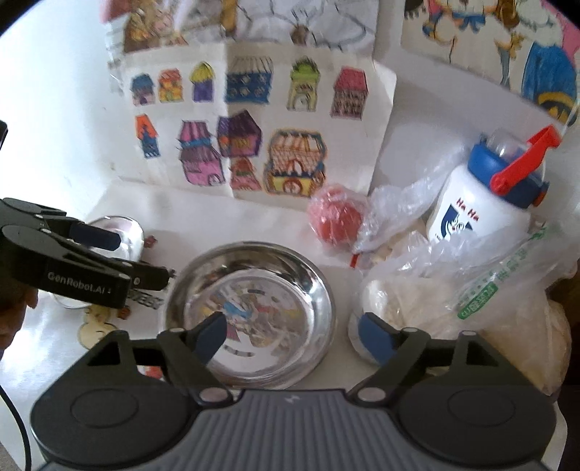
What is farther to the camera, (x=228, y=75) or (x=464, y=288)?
(x=228, y=75)

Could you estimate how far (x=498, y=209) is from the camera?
0.651ft

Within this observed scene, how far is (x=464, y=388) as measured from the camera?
0.050m

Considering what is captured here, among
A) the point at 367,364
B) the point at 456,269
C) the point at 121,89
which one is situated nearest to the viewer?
the point at 456,269

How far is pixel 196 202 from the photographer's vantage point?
396 mm

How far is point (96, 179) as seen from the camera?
0.460 m

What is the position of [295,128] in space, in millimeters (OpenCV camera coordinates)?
(3, -153, 307)

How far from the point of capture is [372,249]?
29.4 centimetres

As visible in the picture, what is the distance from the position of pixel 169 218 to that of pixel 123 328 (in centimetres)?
18.3

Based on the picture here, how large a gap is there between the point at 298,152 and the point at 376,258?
0.543 ft

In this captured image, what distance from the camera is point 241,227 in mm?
362

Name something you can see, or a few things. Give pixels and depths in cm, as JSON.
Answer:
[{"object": "plastic bags", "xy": [471, 282], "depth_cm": 17.2}]

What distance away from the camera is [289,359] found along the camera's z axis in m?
0.225

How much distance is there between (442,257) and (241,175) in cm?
28.7

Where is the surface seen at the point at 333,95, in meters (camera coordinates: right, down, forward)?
(0.045, -0.177, 0.265)

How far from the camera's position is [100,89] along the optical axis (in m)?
0.298

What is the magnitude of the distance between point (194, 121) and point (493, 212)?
381 millimetres

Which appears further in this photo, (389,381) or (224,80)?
(224,80)
